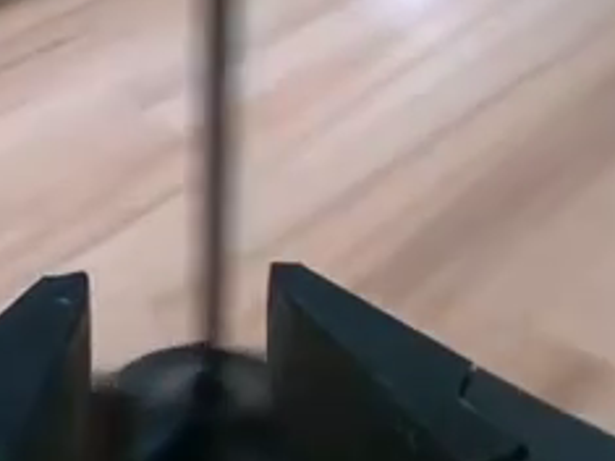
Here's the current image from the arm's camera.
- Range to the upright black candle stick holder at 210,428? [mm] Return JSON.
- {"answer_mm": 216}
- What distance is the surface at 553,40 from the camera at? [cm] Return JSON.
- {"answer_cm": 41.9}
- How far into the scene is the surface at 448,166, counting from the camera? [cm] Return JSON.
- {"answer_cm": 33.3}
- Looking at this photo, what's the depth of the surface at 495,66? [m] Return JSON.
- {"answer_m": 0.394}
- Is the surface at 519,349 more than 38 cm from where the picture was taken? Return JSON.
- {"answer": false}
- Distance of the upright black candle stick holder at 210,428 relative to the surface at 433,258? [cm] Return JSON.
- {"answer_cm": 10.8}
